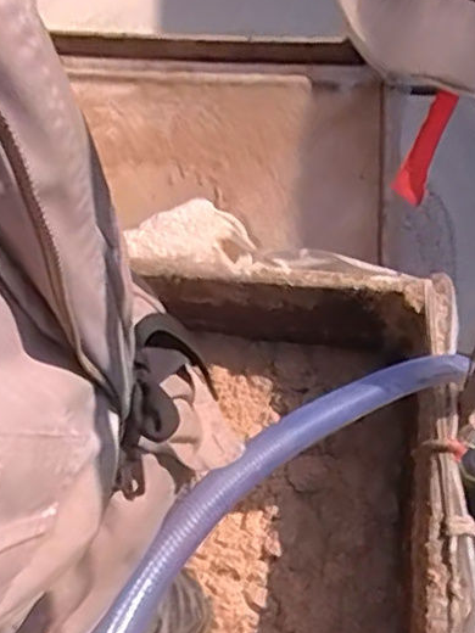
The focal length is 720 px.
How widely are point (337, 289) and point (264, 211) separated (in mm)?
869

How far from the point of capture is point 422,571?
3.334 ft

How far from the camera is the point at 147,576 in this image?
24.76 inches

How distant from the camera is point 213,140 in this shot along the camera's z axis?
212.2 centimetres

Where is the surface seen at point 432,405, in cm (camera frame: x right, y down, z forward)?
(31.6, 14.4, 112.8)

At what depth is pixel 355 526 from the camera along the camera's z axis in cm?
127.6

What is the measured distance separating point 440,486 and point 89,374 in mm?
834

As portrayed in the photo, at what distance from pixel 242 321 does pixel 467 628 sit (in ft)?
2.235

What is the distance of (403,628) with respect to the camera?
1.167 metres

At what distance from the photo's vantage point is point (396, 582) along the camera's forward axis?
120.5cm

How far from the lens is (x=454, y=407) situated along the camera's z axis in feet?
3.675

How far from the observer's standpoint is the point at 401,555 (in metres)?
1.220

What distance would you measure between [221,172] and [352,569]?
123.7cm

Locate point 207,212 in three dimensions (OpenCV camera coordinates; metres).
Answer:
(-0.074, -0.274, 2.046)

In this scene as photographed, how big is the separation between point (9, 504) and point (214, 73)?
1.981 metres

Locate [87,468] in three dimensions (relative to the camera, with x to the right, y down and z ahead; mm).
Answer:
(-75, 77, 365)

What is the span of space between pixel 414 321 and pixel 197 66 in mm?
1227

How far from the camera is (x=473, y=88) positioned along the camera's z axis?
0.609m
